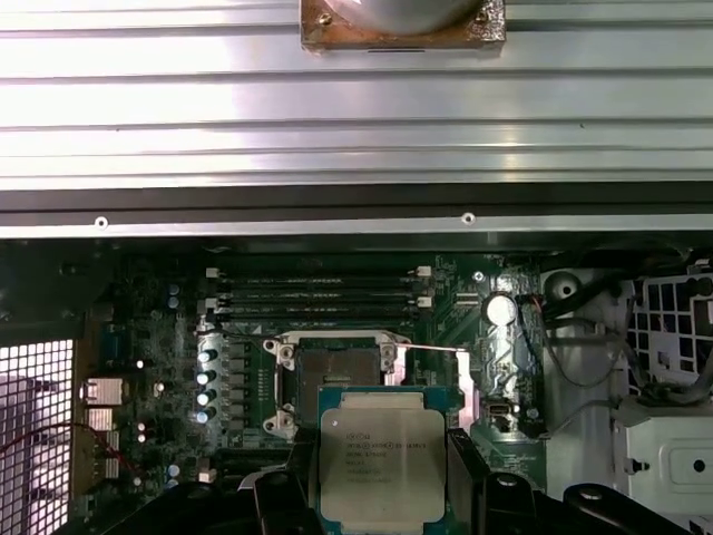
1. Relative to the camera, is the spot at (398, 241) farther off than the spot at (162, 174)? Write 1 for yes and 0 for no.
0
2. How far is the spot at (202, 149) from where the picture was taken? (Unit: millimeters) Use a full sentence.
The spot at (202, 149) appears at a camera distance of 340 mm.
3. Is the spot at (292, 172) less than 600 mm away from where the picture was taken? Write 1 for yes and 0 for no.
1
4. camera to the spot at (218, 461) distance pls
(Unit: millimeters) Use a full sentence.
From where the picture was taken, the spot at (218, 461) is about 300 mm away.
5. What's the camera's distance to the spot at (461, 302)? (Unit: millimeters) Use a full sentence.
As far as I can tell, the spot at (461, 302) is 309 mm from the camera.
